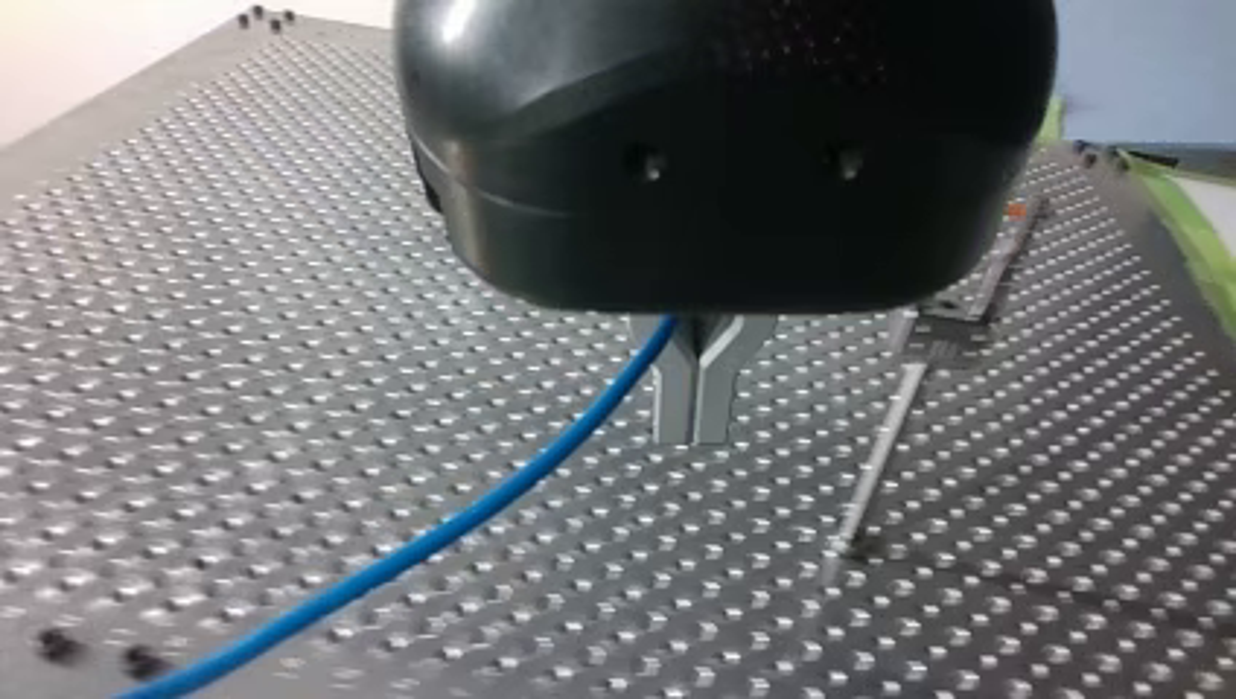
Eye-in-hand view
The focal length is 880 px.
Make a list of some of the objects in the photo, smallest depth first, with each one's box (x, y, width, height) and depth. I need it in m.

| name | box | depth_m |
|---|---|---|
| black screw | [35, 629, 47, 35] | 0.298 |
| black screw | [122, 644, 47, 35] | 0.298 |
| black screw | [840, 533, 43, 29] | 0.381 |
| green tape | [1035, 96, 29, 47] | 0.848 |

